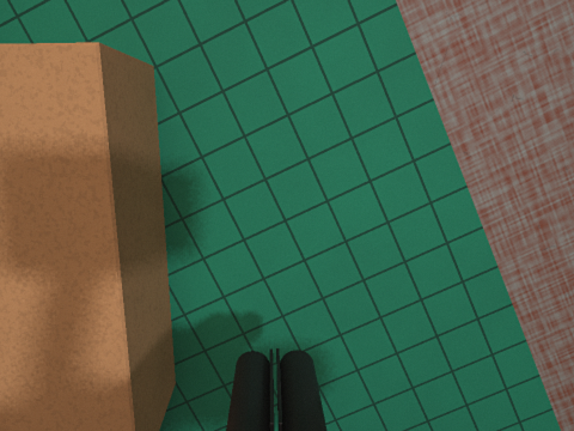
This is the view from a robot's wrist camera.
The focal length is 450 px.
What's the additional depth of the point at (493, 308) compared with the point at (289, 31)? 29 millimetres.
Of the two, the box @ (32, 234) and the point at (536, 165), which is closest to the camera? The box @ (32, 234).
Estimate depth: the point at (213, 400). 207 millimetres.
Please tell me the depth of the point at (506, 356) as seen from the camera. 208 millimetres.
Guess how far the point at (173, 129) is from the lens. 180 millimetres.
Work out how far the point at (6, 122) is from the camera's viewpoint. 119 millimetres.
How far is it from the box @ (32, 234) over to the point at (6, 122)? 32 millimetres.
